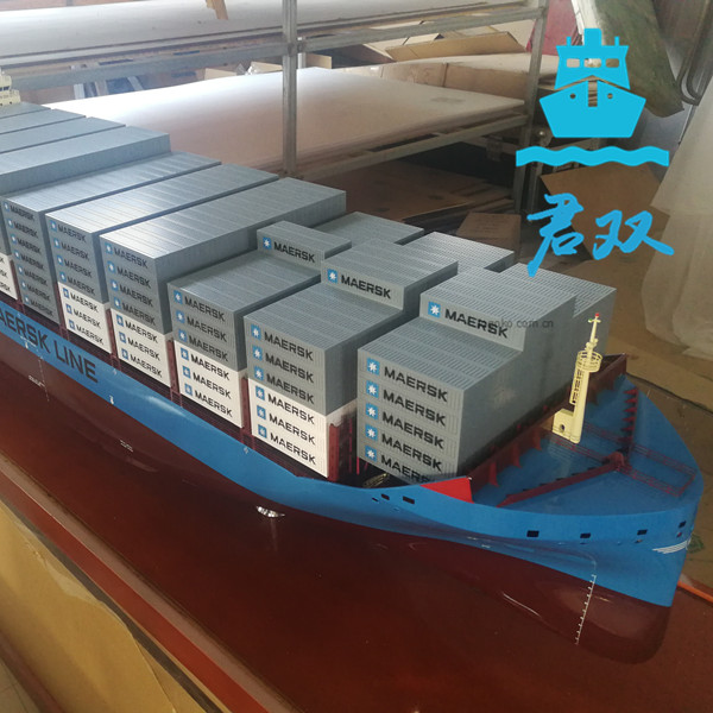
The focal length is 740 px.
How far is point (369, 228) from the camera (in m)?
0.717
